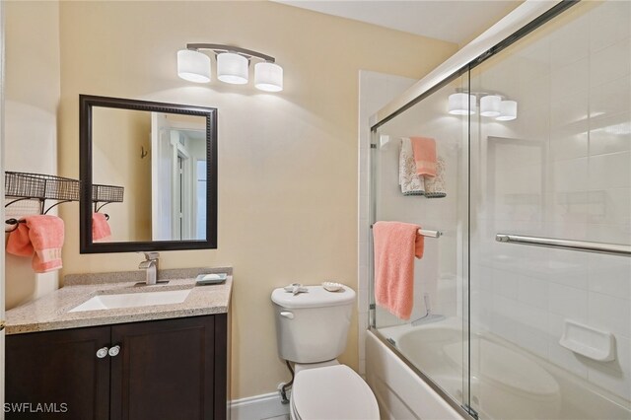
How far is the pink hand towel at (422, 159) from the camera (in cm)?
157.5
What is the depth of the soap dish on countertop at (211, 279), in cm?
153.0
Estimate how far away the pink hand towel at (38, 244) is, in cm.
116.2
